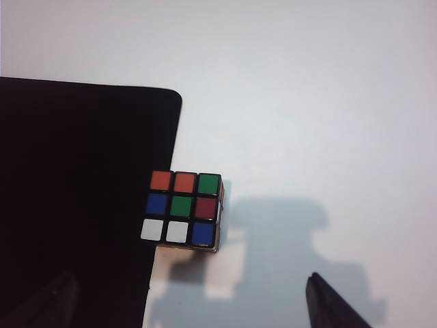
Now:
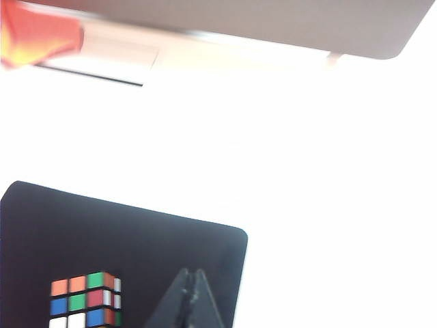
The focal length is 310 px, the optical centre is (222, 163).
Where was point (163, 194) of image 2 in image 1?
[70, 64]
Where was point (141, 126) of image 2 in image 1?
out of view
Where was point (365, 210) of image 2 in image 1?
[328, 53]
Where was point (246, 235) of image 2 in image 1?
[180, 98]
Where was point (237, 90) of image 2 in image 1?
out of view
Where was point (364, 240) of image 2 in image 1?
[326, 86]
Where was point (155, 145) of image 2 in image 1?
[58, 10]
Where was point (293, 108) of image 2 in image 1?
out of view
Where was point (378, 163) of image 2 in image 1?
out of view
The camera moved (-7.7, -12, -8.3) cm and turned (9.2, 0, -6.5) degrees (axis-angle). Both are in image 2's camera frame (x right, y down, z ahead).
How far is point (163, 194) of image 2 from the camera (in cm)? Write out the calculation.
Match in image 1: (70, 64)
Lens distortion: small
Corrected for the turn = (70, 64) rotated by (-9.2, 0, 6.5) degrees = (85, 101)
Shift in y = 101 - 194 = -93 px
Pixels from centre = 101 - 163 = -62 px
Depth = (focal length * move down - pixels from centre * move ahead) / shift = (310 * (-12) - (-62) * (-8.3)) / (-93) = (-3720 - 514.6) / (-93) = -4234.6 / (-93) = 45.5 cm
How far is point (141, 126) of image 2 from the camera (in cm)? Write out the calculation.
Match in image 1: out of view, so can't triangulate
Depth ~ 51.2 cm
